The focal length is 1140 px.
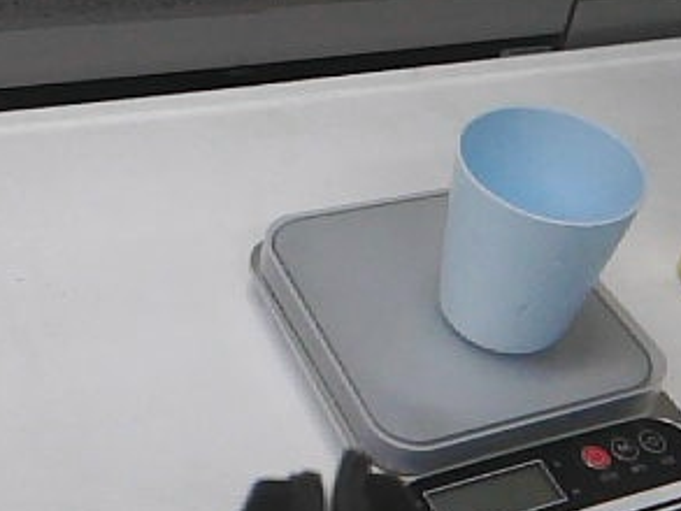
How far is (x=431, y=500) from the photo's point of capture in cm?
43.8

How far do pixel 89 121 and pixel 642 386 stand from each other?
32.7 cm

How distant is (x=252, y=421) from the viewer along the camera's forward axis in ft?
1.580

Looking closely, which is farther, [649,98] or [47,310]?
[649,98]

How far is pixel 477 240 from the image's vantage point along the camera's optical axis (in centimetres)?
44.2

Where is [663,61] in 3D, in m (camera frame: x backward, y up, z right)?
(-0.768, 0.129, 0.215)

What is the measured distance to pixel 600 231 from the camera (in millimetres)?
423

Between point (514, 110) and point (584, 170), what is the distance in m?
0.038

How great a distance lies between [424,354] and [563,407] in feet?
0.199

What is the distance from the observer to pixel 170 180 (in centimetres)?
59.7

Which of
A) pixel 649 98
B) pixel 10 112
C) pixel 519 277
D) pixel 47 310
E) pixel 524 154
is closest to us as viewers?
pixel 519 277

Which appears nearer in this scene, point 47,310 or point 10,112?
point 47,310

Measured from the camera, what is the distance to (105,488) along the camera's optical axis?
44.4cm

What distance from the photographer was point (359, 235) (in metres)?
0.527

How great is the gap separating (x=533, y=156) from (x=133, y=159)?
0.230m

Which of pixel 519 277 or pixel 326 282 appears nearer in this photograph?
pixel 519 277

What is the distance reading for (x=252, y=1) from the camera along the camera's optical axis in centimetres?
63.0

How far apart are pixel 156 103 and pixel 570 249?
0.991 feet

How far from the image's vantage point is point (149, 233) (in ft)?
1.847

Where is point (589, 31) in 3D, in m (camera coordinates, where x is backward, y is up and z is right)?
(-0.773, 0.150, 0.167)

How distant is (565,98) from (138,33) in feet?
0.874

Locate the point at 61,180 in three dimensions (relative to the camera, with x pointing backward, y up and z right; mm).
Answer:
(-584, 39, -143)

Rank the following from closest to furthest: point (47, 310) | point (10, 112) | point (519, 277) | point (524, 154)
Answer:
point (519, 277)
point (524, 154)
point (47, 310)
point (10, 112)
